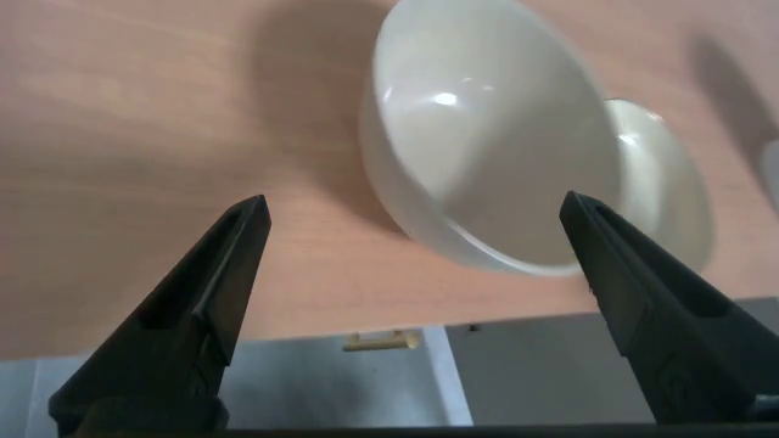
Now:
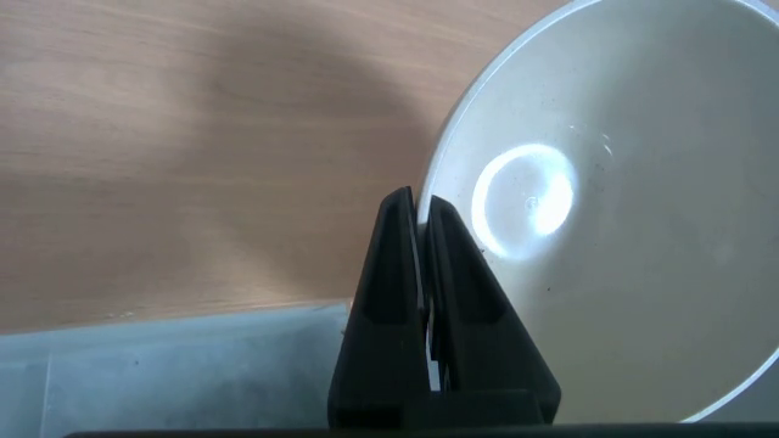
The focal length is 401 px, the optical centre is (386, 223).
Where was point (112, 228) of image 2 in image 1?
[133, 259]
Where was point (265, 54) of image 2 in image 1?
[292, 76]
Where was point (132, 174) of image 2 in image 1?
[154, 202]
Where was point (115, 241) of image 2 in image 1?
[135, 273]
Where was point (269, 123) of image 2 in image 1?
[294, 149]
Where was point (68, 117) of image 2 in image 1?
[92, 140]
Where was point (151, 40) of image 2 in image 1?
[178, 60]
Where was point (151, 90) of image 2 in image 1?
[177, 113]
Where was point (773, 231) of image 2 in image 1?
out of view
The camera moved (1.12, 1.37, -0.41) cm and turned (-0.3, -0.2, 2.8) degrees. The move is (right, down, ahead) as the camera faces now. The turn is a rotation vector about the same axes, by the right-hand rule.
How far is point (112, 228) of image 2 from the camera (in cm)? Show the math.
Same point in image 1: (133, 259)
Lens distortion: small
With the camera's turn undone = (133, 259) rotated by (0.3, 0.2, -2.8) degrees = (137, 269)
Shift in y = 269 - 228 = 41 px
Pixels from centre = 269 - 223 = 46 px
Depth = (focal length × move down - pixels from centre × move ahead) / shift = (401 × 1.37 - 46 × (-0.41)) / 41 = (549.37 - (-18.86)) / 41 = 568.23 / 41 = 13.9 cm
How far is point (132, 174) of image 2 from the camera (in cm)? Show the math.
Same point in image 1: (154, 202)
Lens distortion: small
With the camera's turn undone = (154, 202) rotated by (0.3, 0.2, -2.8) degrees = (155, 211)
Shift in y = 211 - 174 = 37 px
Pixels from centre = 211 - 223 = -12 px
Depth = (focal length × move down - pixels from centre × move ahead) / shift = (401 × 1.37 - (-12) × (-0.41)) / 37 = (549.37 - 4.92) / 37 = 544.45 / 37 = 14.7 cm
